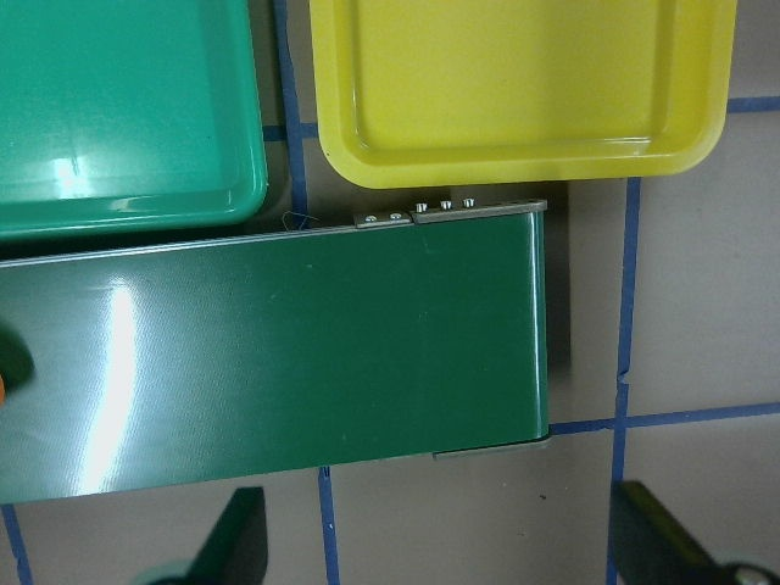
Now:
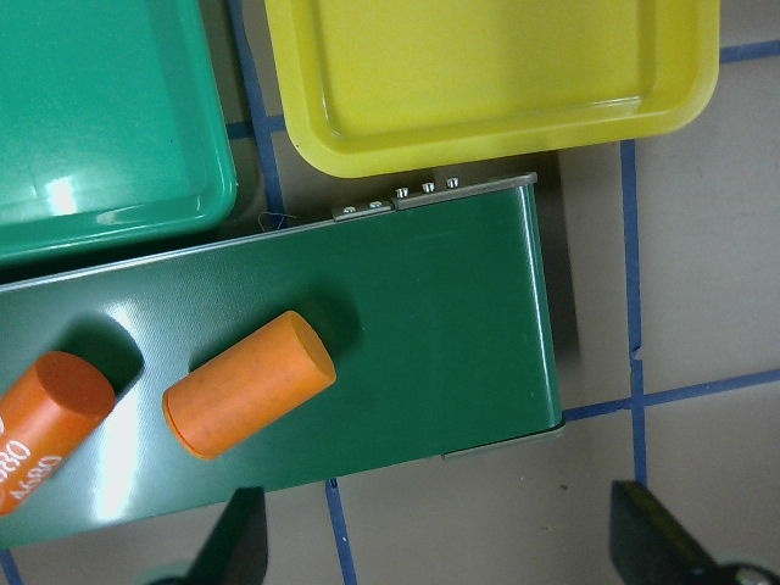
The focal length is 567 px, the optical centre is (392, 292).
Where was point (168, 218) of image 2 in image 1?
[200, 209]
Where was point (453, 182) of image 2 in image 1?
[470, 202]
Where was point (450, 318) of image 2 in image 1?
[454, 328]
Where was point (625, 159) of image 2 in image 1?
[631, 194]
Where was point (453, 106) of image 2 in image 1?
[475, 130]
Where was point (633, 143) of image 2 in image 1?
[639, 180]
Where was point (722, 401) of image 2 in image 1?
[700, 430]
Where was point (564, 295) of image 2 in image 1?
[561, 316]
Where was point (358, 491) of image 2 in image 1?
[349, 482]
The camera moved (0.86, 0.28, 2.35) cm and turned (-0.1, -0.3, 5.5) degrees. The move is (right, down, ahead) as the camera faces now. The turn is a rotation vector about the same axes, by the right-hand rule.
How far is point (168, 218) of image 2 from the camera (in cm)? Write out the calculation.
In image 1: (200, 209)
Lens distortion: small
With the camera's turn undone = (200, 209) rotated by (0.1, 0.3, -5.5) degrees = (196, 227)
Disparity in x = 196 − 168 = 28 px
Pixels from centre = 196 − 392 = -196 px
Depth = (focal length × move right − pixels from centre × move ahead) ÷ disparity = (567 × 0.86 − (-196) × 2.35) ÷ 28 = (487.62 − (-460.6)) ÷ 28 = 948.22 ÷ 28 = 33.9 cm
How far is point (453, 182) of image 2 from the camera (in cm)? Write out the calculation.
In image 1: (470, 202)
Lens distortion: small
With the camera's turn undone = (470, 202) rotated by (0.1, 0.3, -5.5) degrees = (464, 194)
Disparity in y = 194 − 182 = 12 px
Pixels from centre = 194 − 292 = -98 px
Depth = (focal length × move down − pixels from centre × move ahead) ÷ disparity = (567 × 0.28 − (-98) × 2.35) ÷ 12 = (158.76 − (-230.3)) ÷ 12 = 389.06 ÷ 12 = 32.4 cm
